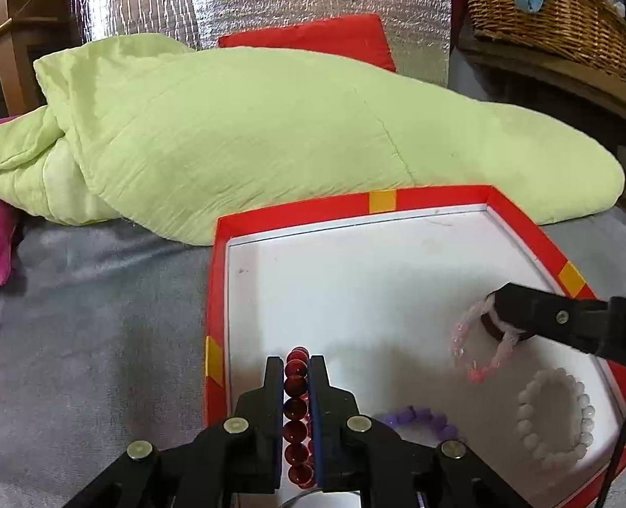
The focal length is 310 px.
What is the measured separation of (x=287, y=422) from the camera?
0.102 meters

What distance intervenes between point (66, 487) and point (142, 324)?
13.5 centimetres

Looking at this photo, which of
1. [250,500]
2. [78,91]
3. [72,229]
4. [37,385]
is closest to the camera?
[250,500]

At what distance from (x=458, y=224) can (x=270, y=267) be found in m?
0.175

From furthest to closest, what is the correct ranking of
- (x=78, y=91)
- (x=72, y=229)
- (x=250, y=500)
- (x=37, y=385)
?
1. (x=72, y=229)
2. (x=78, y=91)
3. (x=37, y=385)
4. (x=250, y=500)

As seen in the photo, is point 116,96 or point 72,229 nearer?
point 116,96

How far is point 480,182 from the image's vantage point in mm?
270

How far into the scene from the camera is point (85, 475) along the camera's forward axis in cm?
10.7

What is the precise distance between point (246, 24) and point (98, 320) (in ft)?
2.469

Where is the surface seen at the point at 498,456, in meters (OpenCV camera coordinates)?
(0.103, 0.104, 0.117)

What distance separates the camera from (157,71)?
211 mm

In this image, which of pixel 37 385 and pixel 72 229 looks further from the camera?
pixel 72 229

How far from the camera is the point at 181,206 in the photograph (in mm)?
230

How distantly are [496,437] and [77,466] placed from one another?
24.6 centimetres

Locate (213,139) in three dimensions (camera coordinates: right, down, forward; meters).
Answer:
(-0.072, -0.087, 0.212)

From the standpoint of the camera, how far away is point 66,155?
0.193 metres

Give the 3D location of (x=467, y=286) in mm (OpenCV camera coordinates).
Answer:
(115, 22, 208)

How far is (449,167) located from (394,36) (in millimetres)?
660

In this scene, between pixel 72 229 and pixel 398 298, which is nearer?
pixel 398 298

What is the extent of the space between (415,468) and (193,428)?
13.2cm

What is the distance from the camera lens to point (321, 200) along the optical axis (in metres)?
0.253

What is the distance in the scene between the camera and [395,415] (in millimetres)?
140

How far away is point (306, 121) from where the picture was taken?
0.226 meters
